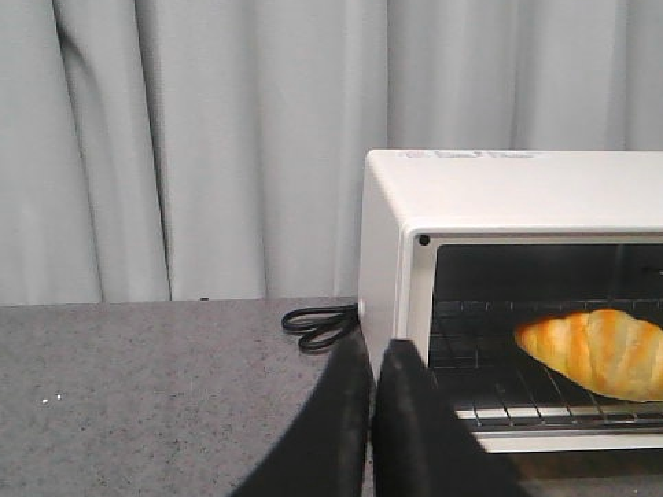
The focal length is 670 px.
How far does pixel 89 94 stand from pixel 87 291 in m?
0.215

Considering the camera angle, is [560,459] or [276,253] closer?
[560,459]

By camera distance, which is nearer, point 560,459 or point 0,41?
point 560,459

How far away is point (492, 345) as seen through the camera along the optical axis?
0.622 m

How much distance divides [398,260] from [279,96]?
0.316 meters

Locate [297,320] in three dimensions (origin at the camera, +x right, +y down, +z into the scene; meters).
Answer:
(-0.036, 0.075, 0.725)

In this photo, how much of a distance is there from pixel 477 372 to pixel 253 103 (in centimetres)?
35.7

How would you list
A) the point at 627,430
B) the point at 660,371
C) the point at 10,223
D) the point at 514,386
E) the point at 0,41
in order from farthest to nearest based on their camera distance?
the point at 10,223 → the point at 0,41 → the point at 514,386 → the point at 627,430 → the point at 660,371

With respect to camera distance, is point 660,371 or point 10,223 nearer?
point 660,371

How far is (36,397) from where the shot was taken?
613 millimetres

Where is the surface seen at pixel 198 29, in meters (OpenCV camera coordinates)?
(-0.131, -0.216, 0.665)

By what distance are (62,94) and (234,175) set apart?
0.183m

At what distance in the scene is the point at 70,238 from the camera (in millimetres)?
737

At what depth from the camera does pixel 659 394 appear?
46.7 centimetres

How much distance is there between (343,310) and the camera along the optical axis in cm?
73.4

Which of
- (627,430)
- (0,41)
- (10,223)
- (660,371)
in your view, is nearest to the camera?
(660,371)

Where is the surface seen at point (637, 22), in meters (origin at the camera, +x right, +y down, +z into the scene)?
(0.349, -0.257, 0.740)

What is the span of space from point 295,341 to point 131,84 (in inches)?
11.98

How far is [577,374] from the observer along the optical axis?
48.4 cm

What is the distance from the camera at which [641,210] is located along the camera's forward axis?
48.4 cm

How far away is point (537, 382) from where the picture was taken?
569 mm

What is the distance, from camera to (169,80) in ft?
2.231

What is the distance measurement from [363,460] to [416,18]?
691mm
